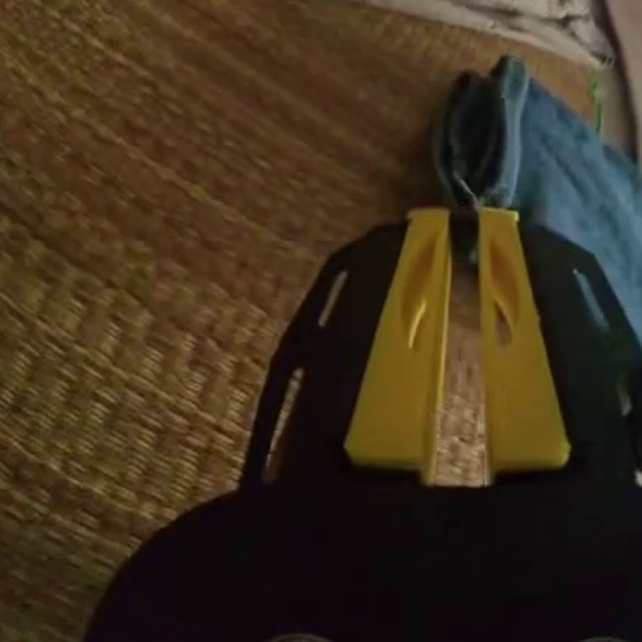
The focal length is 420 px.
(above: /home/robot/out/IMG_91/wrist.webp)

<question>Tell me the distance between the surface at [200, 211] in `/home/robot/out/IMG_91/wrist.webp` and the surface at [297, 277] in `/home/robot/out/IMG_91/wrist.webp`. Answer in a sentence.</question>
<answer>The estimated distance from the surface at [297, 277] in `/home/robot/out/IMG_91/wrist.webp` to the surface at [200, 211] in `/home/robot/out/IMG_91/wrist.webp` is 2.0 inches.</answer>
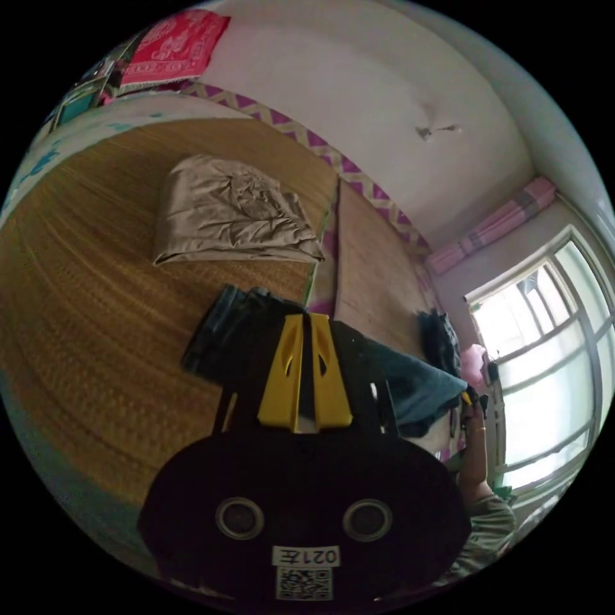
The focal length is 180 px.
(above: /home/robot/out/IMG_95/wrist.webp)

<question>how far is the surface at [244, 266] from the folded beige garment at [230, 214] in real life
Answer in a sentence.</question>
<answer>A string stretched from the folded beige garment at [230, 214] to the surface at [244, 266] would measure 5.3 inches.</answer>
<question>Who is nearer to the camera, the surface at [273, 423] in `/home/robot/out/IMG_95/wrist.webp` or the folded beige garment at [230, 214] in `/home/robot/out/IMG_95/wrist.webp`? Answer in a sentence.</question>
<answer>Weighing the surface at [273, 423] in `/home/robot/out/IMG_95/wrist.webp` against the folded beige garment at [230, 214] in `/home/robot/out/IMG_95/wrist.webp` for camera distance, the nearer is the surface at [273, 423] in `/home/robot/out/IMG_95/wrist.webp`.</answer>
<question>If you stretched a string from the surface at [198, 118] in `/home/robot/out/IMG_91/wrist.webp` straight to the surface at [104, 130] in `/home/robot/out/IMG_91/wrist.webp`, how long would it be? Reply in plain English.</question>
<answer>Straight-line distance, the surface at [198, 118] in `/home/robot/out/IMG_91/wrist.webp` to the surface at [104, 130] in `/home/robot/out/IMG_91/wrist.webp`: 1.8 inches.</answer>
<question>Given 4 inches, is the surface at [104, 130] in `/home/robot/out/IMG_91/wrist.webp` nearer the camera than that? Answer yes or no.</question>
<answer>No.</answer>
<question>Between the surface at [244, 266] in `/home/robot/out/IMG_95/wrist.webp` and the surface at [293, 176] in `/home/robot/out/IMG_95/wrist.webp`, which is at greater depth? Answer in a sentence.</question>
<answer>From the camera's viewpoint, the farther of the surface at [244, 266] in `/home/robot/out/IMG_95/wrist.webp` and the surface at [293, 176] in `/home/robot/out/IMG_95/wrist.webp` is the surface at [293, 176] in `/home/robot/out/IMG_95/wrist.webp`.</answer>
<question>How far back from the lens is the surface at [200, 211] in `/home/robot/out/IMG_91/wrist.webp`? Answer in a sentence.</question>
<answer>From the lens, the surface at [200, 211] in `/home/robot/out/IMG_91/wrist.webp` is about 7.2 inches away.</answer>
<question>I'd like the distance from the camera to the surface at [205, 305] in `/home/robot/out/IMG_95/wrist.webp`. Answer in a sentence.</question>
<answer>The surface at [205, 305] in `/home/robot/out/IMG_95/wrist.webp` is at a depth of 10.8 inches.</answer>
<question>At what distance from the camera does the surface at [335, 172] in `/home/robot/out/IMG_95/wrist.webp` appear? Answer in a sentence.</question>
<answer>Measured from the camera, the surface at [335, 172] in `/home/robot/out/IMG_95/wrist.webp` is 52.7 inches away.</answer>
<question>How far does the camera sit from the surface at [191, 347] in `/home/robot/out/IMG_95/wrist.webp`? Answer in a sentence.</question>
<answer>The z-distance from the camera to the surface at [191, 347] in `/home/robot/out/IMG_95/wrist.webp` is 9.0 inches.</answer>
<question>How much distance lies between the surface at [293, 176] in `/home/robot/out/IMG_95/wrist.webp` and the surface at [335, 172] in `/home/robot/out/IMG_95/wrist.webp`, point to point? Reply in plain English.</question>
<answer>Straight-line distance, the surface at [293, 176] in `/home/robot/out/IMG_95/wrist.webp` to the surface at [335, 172] in `/home/robot/out/IMG_95/wrist.webp`: 36.3 inches.</answer>
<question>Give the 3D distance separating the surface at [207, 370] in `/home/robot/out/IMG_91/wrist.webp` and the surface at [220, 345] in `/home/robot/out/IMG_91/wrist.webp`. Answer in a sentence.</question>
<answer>distance from the surface at [207, 370] in `/home/robot/out/IMG_91/wrist.webp` to the surface at [220, 345] in `/home/robot/out/IMG_91/wrist.webp` is roughly 0.4 inches</answer>
